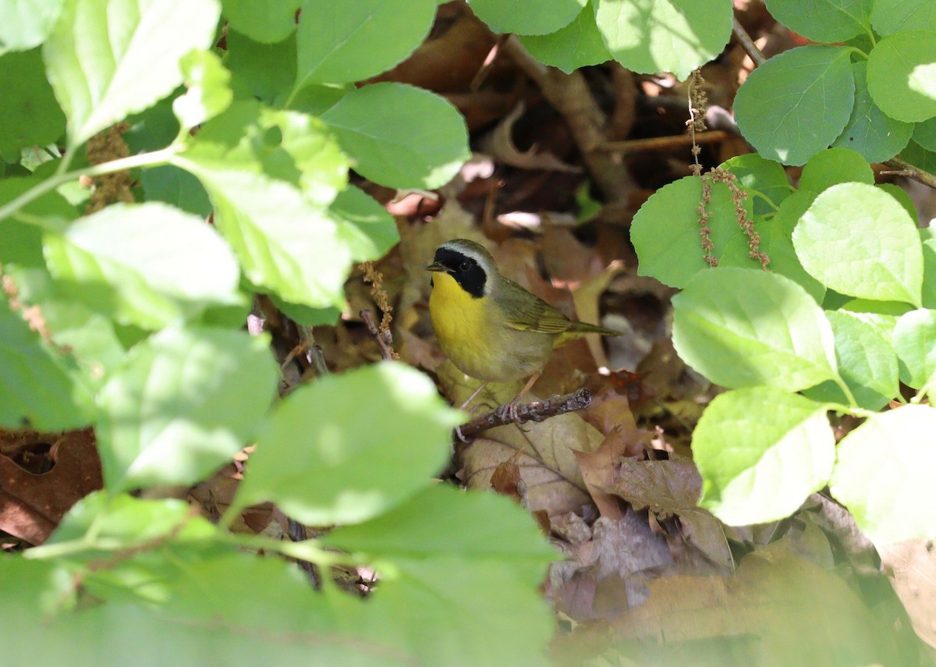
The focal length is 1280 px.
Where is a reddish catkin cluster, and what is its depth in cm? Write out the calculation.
Location: (739, 215)
Opposite edges: (708, 172), (764, 270)
Size in pixels = √((764 - 708)² + (270 - 172)²) = 113 px
Real size ≈ 4.5 cm
Distance from the camera = focal length · real size / size in pixels = 1280 · 4.5 / 113 = 51.0 cm
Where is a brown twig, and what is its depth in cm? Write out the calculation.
Location: (576, 119)
Opposite edges: (515, 35), (627, 194)
Size in pixels = √((627 - 515)² + (194 - 35)²) = 194 px
Real size ≈ 11.5 cm
Distance from the camera = focal length · real size / size in pixels = 1280 · 11.5 / 194 = 75.9 cm
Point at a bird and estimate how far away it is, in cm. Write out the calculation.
Location: (493, 320)
Opposite edges: (427, 265), (544, 364)
Size in pixels = √((544 - 427)² + (364 - 265)²) = 153 px
Real size ≈ 8.7 cm
Distance from the camera = focal length · real size / size in pixels = 1280 · 8.7 / 153 = 72.8 cm
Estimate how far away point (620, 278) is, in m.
0.756
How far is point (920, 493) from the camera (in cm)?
40.1
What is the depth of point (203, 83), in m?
0.384
